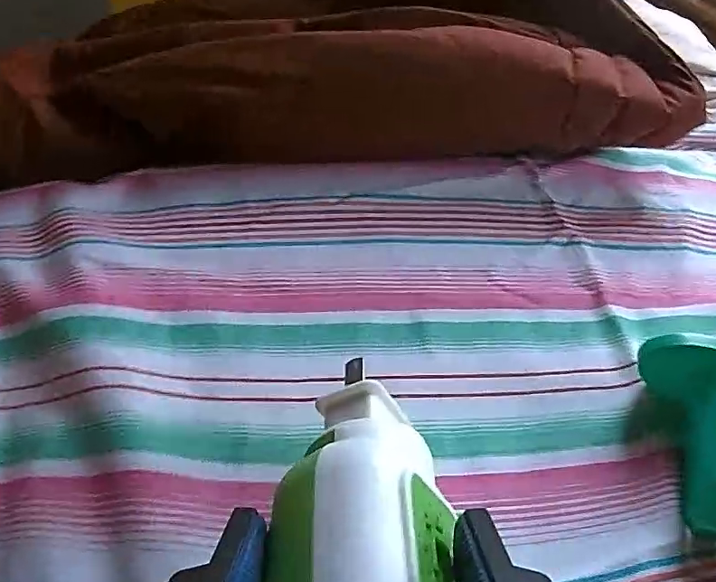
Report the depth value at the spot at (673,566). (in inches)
Around 5.5 in

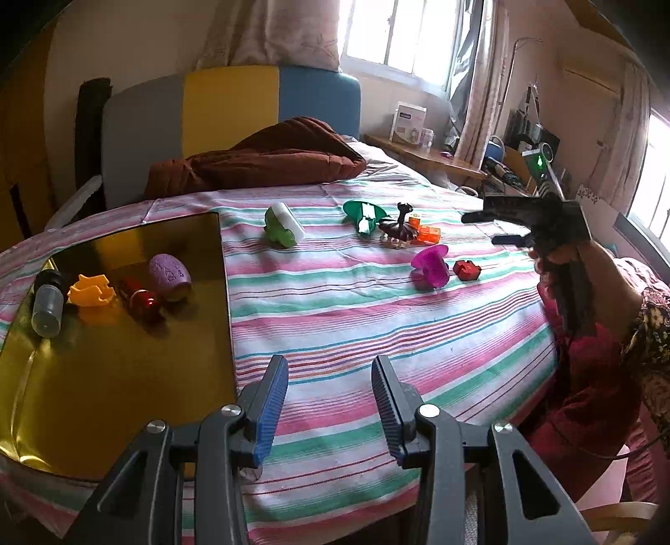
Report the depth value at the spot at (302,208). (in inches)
Around 16.9 in

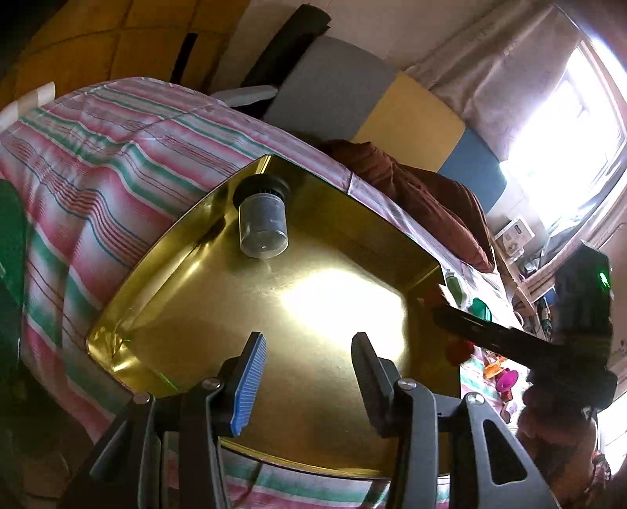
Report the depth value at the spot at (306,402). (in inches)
Around 6.7 in

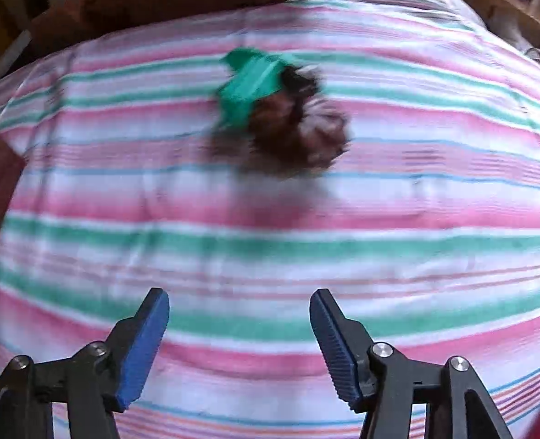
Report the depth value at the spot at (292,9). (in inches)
Around 10.8 in

